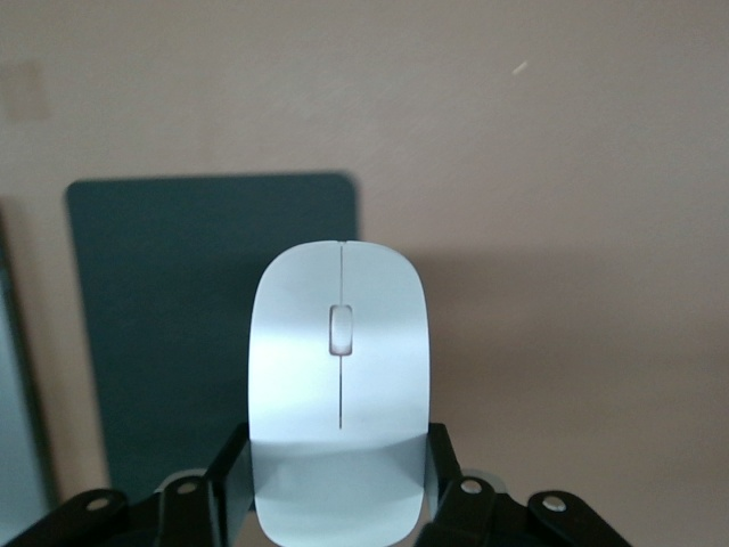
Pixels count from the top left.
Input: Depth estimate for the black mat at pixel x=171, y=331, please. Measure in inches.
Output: 10.3 inches
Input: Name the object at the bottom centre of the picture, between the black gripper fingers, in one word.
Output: Mouse
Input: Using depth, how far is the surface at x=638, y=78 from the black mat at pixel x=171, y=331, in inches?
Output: 11.9 inches
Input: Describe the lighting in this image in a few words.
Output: Dim, with soft shadows
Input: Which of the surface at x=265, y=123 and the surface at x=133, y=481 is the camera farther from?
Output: The surface at x=133, y=481
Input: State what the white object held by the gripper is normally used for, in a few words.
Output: Controlling a computer cursor
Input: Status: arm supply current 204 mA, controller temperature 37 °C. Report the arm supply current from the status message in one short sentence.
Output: The arm supply current is 204 mA.
